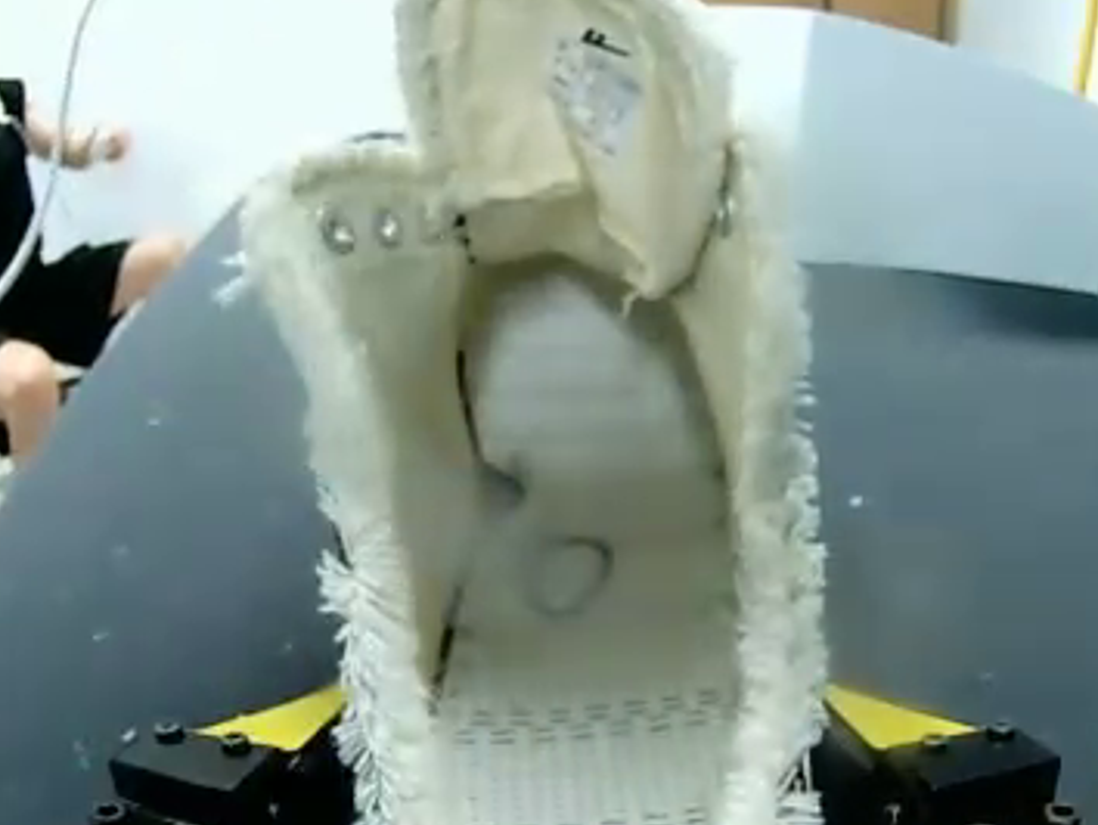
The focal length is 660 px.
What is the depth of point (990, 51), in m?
1.146
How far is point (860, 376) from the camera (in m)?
0.246
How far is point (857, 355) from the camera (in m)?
0.260
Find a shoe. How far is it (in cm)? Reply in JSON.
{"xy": [562, 631], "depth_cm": 13.4}
